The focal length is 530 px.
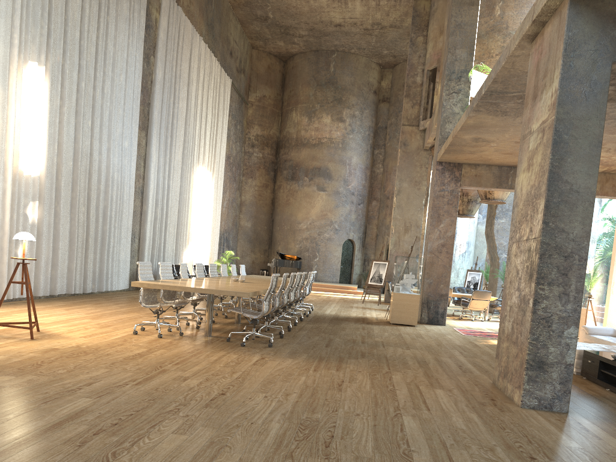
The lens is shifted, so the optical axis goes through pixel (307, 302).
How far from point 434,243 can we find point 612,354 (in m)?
6.49

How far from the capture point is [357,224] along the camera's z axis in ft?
88.4

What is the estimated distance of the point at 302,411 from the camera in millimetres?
4292

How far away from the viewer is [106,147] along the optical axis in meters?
12.7

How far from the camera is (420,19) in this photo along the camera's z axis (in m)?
19.0

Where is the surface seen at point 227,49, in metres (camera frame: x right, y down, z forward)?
(-3.37, -10.57, 22.04)

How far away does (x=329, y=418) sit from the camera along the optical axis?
417 cm

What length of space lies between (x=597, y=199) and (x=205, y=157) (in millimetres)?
19479

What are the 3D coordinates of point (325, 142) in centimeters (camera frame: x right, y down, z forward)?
(87, -782, 2591)

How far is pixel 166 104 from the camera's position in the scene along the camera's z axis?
15884 millimetres

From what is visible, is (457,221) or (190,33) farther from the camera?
(457,221)

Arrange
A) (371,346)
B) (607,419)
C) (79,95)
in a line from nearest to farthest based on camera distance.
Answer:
(607,419) < (371,346) < (79,95)

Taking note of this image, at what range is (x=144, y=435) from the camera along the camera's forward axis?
135 inches

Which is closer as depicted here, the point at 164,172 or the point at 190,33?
the point at 164,172

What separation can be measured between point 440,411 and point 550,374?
1.22m

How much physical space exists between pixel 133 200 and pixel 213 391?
11.4 meters

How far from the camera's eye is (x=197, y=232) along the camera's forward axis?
1984 centimetres

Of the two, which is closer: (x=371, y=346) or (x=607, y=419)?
(x=607, y=419)

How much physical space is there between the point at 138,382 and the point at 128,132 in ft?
35.3

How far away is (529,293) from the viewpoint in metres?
5.13

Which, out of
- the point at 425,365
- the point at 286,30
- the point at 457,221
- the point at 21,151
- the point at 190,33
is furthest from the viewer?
the point at 457,221

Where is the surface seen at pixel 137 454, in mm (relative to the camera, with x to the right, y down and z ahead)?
(-1000, 891, 3100)

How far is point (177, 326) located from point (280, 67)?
76.5ft
